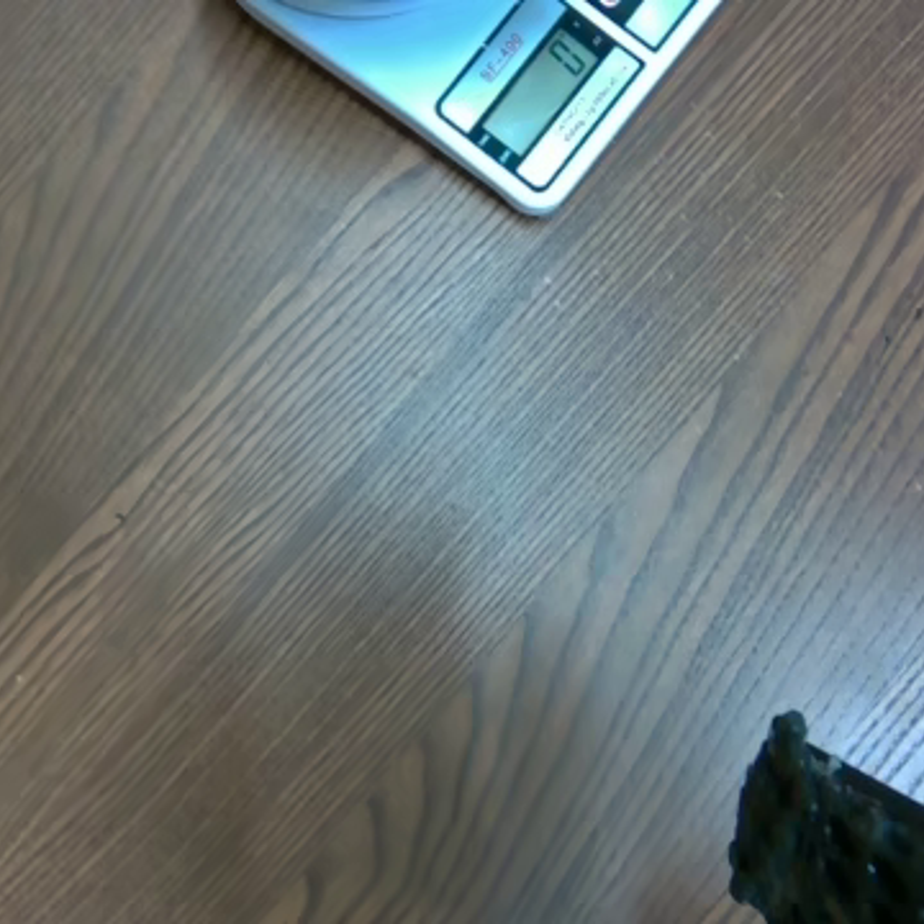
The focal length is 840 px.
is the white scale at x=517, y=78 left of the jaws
No.
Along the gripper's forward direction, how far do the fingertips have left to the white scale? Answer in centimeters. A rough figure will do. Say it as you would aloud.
Twenty-nine centimetres.
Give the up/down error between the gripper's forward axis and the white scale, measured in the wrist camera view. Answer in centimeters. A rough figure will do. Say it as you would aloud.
Up by six centimetres.
